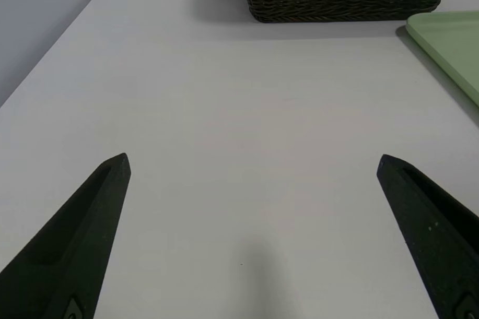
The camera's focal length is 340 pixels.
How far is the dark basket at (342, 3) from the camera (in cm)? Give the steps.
True size ≈ 23.6 cm
Edges: (247, 2), (440, 2)
Size in the image = 440 - 247 = 193 px
Depth = focal length × true size / size in the image = 340 × 23.6 / 193 = 41.6 cm
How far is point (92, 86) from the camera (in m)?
0.342
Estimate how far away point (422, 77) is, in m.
0.329
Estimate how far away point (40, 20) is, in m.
0.416
